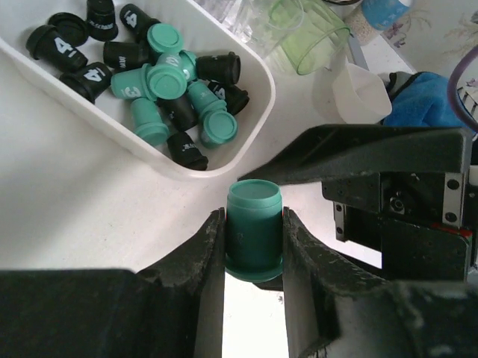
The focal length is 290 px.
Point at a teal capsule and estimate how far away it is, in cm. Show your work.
Pixel: (254, 212)
Edges: (253, 283), (254, 180)
Size in the image = sqrt((254 - 253)^2 + (283 - 180)^2) = 103 px
Real size ≈ 4.6 cm
Distance = focal length * real size / size in the image = 290 * 4.6 / 103 = 13.0 cm
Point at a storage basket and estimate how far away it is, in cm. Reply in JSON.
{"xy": [263, 89], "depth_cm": 32.0}
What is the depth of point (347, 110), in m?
0.40
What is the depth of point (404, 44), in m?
0.60
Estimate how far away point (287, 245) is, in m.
0.12
